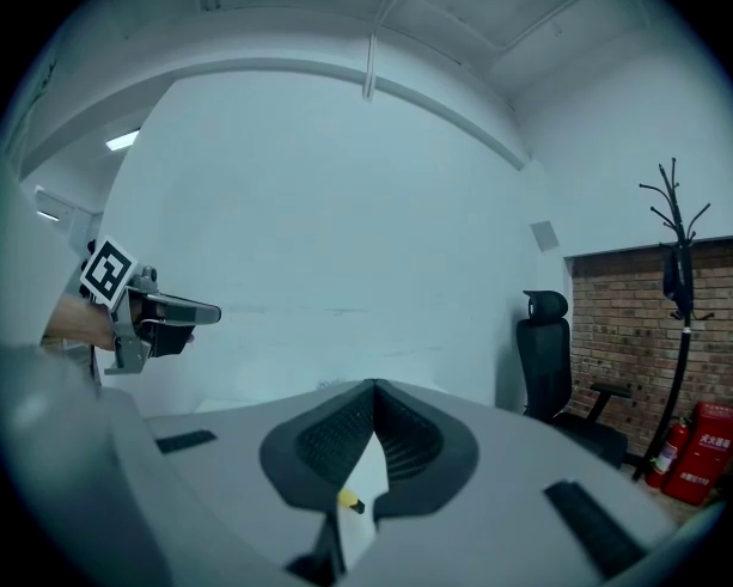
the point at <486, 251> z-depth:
31.2 inches.
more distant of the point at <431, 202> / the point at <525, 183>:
The point at <525, 183>.
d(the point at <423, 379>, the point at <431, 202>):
28.7 inches.
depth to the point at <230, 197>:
18.0 inches.
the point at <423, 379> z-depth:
25.9 inches.
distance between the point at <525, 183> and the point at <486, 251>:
39.1 inches.
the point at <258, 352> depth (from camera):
19.1 inches.
